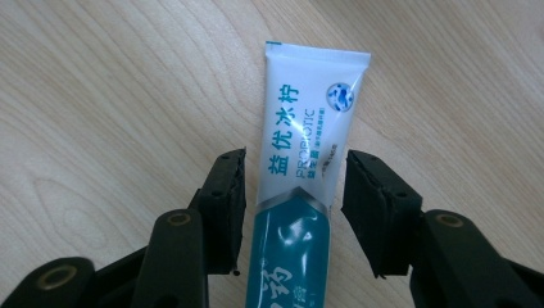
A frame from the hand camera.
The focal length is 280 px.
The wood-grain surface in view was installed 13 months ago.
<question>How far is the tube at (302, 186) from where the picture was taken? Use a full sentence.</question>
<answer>The camera sees the tube at (302, 186) at a depth of 4.6 in.</answer>
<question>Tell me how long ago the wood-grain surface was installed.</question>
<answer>The wood-grain surface was installed 13 months ago.</answer>
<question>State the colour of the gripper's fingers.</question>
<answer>Black</answer>
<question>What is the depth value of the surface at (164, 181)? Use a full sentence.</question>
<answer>Along the camera's viewing axis, the surface at (164, 181) is 5.3 in out.</answer>
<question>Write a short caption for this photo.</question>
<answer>Gripper over a toothpaste-like tube</answer>
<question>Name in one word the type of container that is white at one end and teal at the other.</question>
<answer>Tube</answer>
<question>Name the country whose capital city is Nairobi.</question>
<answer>Kenya</answer>
